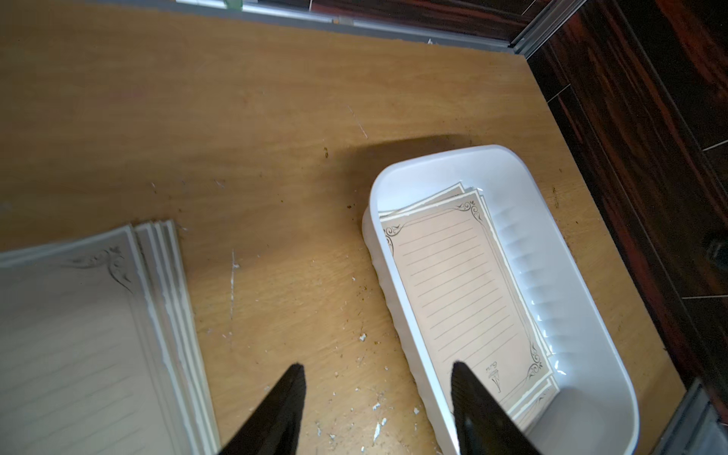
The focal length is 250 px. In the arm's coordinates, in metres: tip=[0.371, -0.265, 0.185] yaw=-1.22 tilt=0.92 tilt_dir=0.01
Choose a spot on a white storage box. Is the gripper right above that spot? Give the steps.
White storage box: at (590, 421)
Spot straight below the gripper: (301, 352)
Gap right in the picture ≈ 0.332 m
Gap up in the picture ≈ -0.074 m
Picture right, in the arm's axes = (cos(yaw), sin(yaw)) = (cos(-1.22), sin(-1.22)) = (0.344, -0.939)
Picture up, in the arm's axes = (-sin(yaw), cos(yaw)) = (0.939, 0.344)
Move = gap right · picture right + gap up · picture up = 0.332 · (0.344, -0.939) + (-0.074) · (0.939, 0.344) = (0.045, -0.337) m
New position = tip + move = (0.371, -0.265) + (0.045, -0.337) = (0.416, -0.602) m
Distance to move = √(0.045² + (-0.337)²) = 0.340 m
Lined up (within 0.02 m)? 0.340 ≥ 0.02, so no
